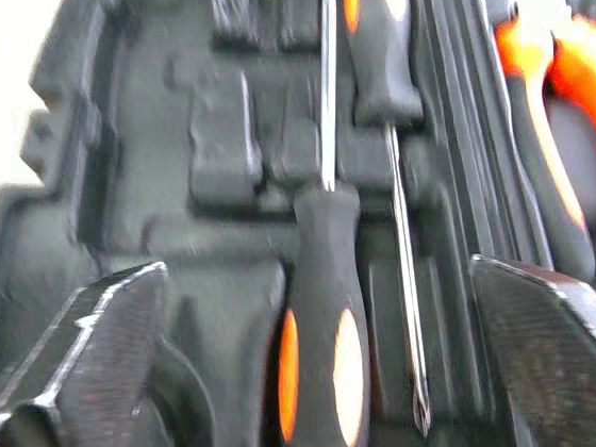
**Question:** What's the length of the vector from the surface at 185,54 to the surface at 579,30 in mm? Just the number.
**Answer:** 151

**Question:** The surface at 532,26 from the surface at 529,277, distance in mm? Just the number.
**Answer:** 125

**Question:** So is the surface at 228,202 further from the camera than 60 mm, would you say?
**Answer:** Yes.

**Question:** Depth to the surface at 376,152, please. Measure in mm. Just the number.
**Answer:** 139

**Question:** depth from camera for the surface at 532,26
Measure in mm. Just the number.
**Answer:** 160

